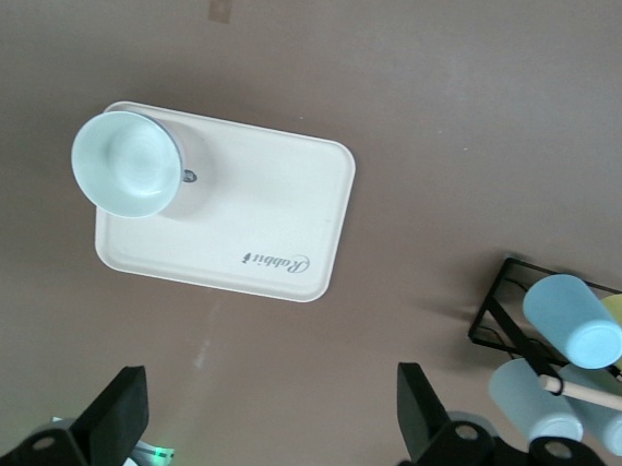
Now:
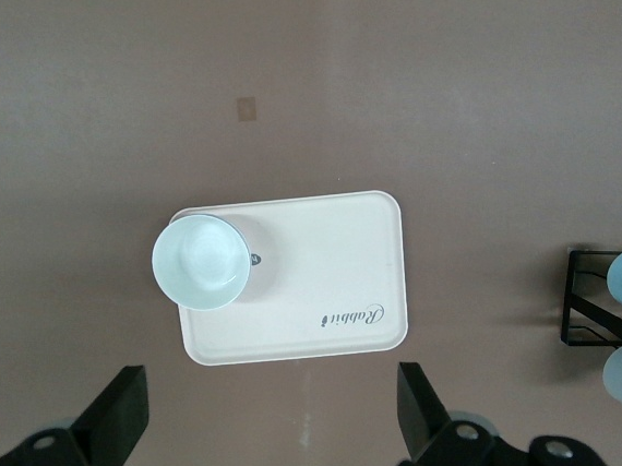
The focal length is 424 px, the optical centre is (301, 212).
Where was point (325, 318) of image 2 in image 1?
[248, 255]
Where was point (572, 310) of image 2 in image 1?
[487, 312]
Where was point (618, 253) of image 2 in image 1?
[547, 274]
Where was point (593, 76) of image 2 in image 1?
[596, 89]
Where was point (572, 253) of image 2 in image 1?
[507, 260]
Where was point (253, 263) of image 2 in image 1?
[187, 180]
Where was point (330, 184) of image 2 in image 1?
[290, 121]
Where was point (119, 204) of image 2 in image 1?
[51, 74]
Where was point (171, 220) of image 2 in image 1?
[105, 111]
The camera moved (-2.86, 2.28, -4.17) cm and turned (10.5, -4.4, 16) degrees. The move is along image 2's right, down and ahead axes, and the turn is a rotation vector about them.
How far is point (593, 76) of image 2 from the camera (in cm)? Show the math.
Same point in image 1: (596, 89)
Lens distortion: small
Without the rotation = (596, 89) rotated by (-10.5, 4.4, -16) degrees = (593, 85)
Shift in y = 85 − 76 = 9 px, too small to triangulate
Depth by eye ≈ 53.2 cm
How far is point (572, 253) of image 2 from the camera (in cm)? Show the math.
Same point in image 1: (507, 260)
Lens distortion: small
Without the rotation = (507, 260) rotated by (-10.5, 4.4, -16) degrees = (572, 275)
Shift in y = 275 − 253 = 22 px
Pixels from centre = 275 − 212 = 63 px
Depth = (focal length × move down − pixels from centre × move ahead) / shift = (424 × 2.28 − 63 × (-4.17)) / 22 = (966.72 − (-262.71)) / 22 = 1229.43 / 22 = 55.9 cm
